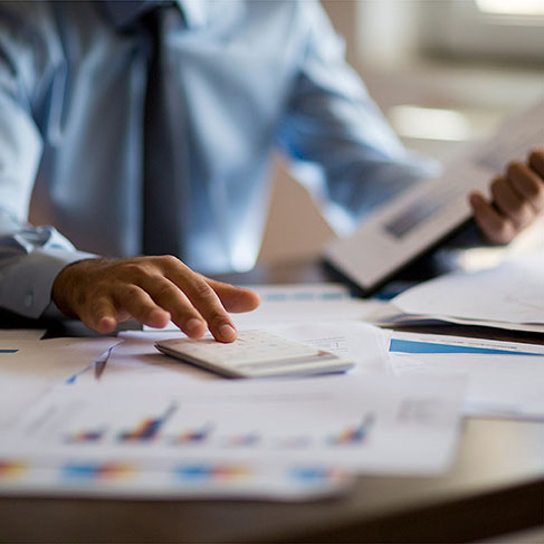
Longest side of the white calculator at (256, 355) — how long?
A: 21.6 cm
B: 14.8 cm
C: 31.6 cm
Answer: B
Depth to the white calculator at (256, 355), please.
A: 36.9 cm
B: 55.4 cm
C: 83.1 cm
Answer: C
depth of the dark necktie at (158, 151)
A: 66.5 cm
B: 97.6 cm
C: 143.3 cm
D: 210.4 cm
Answer: C
